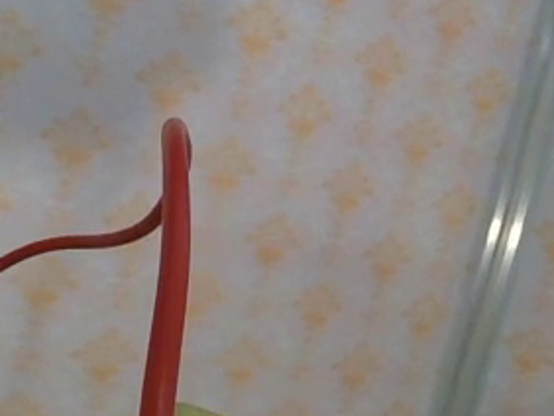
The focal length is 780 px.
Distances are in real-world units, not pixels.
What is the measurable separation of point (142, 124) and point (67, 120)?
65 mm

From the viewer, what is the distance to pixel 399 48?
0.764 meters

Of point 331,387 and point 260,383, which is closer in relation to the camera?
point 260,383

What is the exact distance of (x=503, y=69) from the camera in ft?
2.782

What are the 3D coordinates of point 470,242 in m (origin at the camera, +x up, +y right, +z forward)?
(-0.036, 0.205, 0.882)

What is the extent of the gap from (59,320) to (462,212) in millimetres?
450

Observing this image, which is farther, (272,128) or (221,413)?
(221,413)

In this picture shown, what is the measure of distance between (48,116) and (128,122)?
0.069m

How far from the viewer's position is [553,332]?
840 mm

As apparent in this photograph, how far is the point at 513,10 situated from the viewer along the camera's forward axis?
837 millimetres

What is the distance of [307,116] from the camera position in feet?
2.375

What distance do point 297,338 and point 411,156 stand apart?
215mm

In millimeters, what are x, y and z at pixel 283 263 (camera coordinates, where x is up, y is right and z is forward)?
(-53, 5, 751)

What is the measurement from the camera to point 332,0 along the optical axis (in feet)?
2.323

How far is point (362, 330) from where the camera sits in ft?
2.716

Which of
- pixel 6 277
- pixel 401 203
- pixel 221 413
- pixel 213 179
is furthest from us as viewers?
pixel 401 203

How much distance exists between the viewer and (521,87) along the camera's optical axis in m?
0.863

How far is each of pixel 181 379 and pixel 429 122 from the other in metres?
0.354

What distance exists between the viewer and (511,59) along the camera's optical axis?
2.796 feet

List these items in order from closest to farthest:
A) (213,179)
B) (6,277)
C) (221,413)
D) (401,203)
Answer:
(6,277)
(213,179)
(221,413)
(401,203)

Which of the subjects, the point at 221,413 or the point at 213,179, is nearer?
the point at 213,179

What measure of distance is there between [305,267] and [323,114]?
149 mm

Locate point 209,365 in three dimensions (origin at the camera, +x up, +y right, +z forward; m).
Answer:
(-0.147, -0.064, 0.731)
